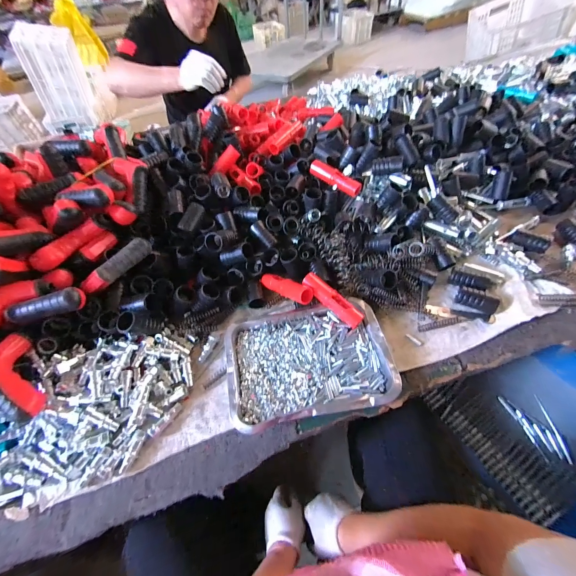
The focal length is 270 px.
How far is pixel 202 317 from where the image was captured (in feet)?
1.631

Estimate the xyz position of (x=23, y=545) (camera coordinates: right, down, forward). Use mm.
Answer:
(-334, 326, 339)

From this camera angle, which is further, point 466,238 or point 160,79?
point 160,79

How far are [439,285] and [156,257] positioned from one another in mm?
551

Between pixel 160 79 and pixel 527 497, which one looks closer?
pixel 527 497

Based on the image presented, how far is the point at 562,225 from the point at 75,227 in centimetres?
97.3

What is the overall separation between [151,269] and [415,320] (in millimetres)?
487

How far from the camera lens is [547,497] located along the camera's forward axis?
525 mm

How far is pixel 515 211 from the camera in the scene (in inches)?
25.73

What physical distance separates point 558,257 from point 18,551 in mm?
973

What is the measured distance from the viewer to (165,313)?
51.1cm

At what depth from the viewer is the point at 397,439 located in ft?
1.700

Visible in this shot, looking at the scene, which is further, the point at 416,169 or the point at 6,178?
the point at 416,169

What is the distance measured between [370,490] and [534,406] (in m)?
0.425

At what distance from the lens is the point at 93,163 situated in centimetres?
61.2

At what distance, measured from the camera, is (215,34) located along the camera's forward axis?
1.104 meters

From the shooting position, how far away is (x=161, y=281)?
1.649 feet

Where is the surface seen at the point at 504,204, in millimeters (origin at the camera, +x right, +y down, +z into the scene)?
(509, -198, 632)

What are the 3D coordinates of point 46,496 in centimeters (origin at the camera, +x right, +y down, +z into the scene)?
(-33.5, 28.9, 37.2)

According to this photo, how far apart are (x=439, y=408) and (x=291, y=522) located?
1.403 ft

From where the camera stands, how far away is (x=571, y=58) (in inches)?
43.27

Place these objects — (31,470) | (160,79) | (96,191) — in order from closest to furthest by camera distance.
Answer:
(31,470)
(96,191)
(160,79)

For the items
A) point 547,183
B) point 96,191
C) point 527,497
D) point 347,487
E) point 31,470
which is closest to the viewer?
point 31,470
